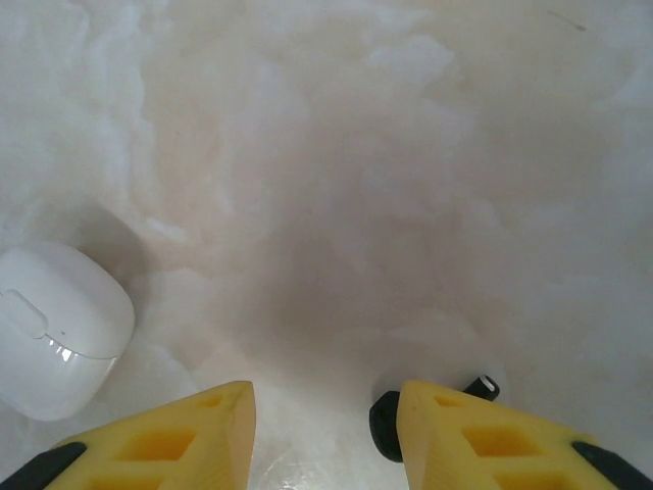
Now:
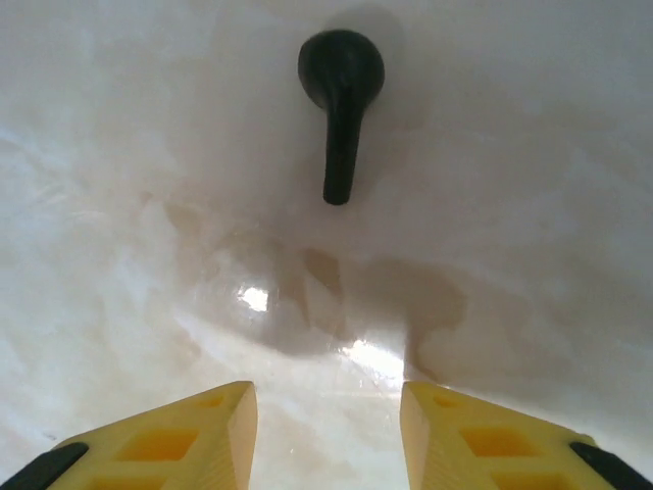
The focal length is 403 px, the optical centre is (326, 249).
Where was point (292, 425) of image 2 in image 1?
out of view
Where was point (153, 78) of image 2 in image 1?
out of view
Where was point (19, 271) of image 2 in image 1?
out of view
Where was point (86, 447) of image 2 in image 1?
on the gripper
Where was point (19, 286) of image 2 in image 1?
out of view
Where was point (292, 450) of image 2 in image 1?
out of view
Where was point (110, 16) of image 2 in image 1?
out of view
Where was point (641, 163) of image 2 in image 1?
out of view
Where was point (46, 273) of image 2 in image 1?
out of view
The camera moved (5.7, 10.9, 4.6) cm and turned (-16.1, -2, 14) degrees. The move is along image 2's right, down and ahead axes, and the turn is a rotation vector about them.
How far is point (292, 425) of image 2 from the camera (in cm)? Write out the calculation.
Same point in image 1: out of view, so can't triangulate
Depth by eye ≈ 11.3 cm
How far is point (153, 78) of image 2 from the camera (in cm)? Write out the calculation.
Same point in image 1: out of view, so can't triangulate
Depth by eye ≈ 9.0 cm
